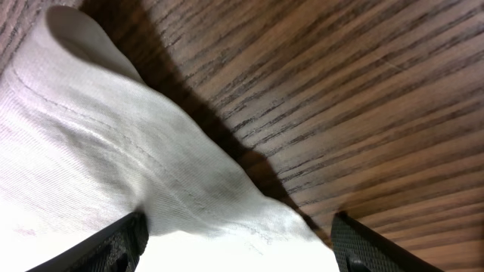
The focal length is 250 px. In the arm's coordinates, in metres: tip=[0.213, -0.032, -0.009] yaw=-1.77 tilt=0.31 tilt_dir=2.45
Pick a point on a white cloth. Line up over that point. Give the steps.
White cloth: at (108, 154)
Spot straight below the gripper: (239, 225)
Gap right in the image: about -0.042 m
Gap up in the image: about 0.033 m
Image right, in the arm's axes = (cos(yaw), sin(yaw)) = (cos(-1.77), sin(-1.77)) = (-0.198, -0.980)
Image up, in the arm's axes = (-sin(yaw), cos(yaw)) = (0.980, -0.198)
Move = gap right * image right + gap up * image up = -0.042 * (-0.198, -0.980) + 0.033 * (0.980, -0.198) = (0.041, 0.035) m
Goal = tip + move = (0.213, -0.032) + (0.041, 0.035) = (0.254, 0.003) m
Distance to move = sqrt(0.041^2 + 0.035^2) = 0.054 m
Already lined up (within 0.02 m)? 0.054 >= 0.02, so no
